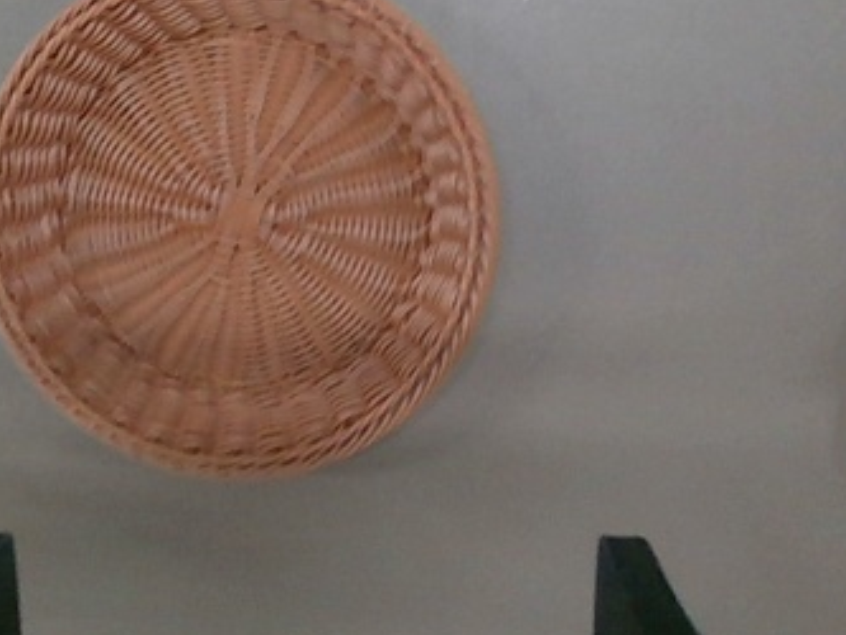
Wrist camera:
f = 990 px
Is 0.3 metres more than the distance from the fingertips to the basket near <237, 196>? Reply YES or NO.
NO

